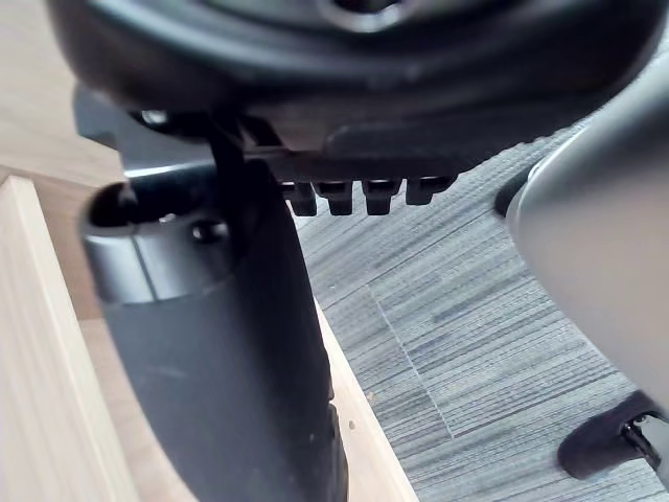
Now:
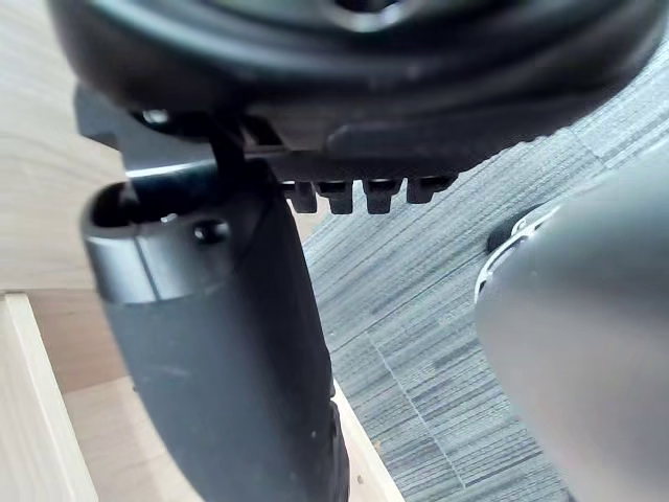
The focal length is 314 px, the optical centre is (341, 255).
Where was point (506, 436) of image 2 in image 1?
[498, 390]
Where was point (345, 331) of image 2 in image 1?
[346, 284]
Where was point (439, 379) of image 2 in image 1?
[436, 333]
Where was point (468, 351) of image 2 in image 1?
[468, 307]
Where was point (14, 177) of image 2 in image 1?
[39, 28]
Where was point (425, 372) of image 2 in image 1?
[423, 326]
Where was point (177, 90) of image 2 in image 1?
on the gripper
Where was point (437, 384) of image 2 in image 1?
[434, 338]
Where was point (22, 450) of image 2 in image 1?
[18, 334]
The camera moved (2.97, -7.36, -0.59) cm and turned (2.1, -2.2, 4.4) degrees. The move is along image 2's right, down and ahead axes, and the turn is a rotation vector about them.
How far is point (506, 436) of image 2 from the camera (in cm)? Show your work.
In image 1: (498, 390)
Lens distortion: small
Without the rotation = (498, 390) rotated by (-2.1, 2.2, -4.4) degrees = (527, 393)
Disparity in y = 393 − 436 = -43 px
Pixels from centre = 393 − 255 = 138 px
Depth = (focal length × move down − pixels from centre × move ahead) ÷ disparity = (314 × (-7.36) − 138 × (-0.59)) ÷ (-43) = (-2311.04 − (-81.42)) ÷ (-43) = -2229.62 ÷ (-43) = 51.9 cm
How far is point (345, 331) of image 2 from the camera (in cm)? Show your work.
In image 1: (346, 284)
Lens distortion: small
Without the rotation = (346, 284) rotated by (-2.1, 2.2, -4.4) degrees = (361, 295)
Disparity in y = 295 − 331 = -36 px
Pixels from centre = 295 − 255 = 40 px
Depth = (focal length × move down − pixels from centre × move ahead) ÷ disparity = (314 × (-7.36) − 40 × (-0.59)) ÷ (-36) = (-2311.04 − (-23.6)) ÷ (-36) = -2287.44 ÷ (-36) = 63.5 cm
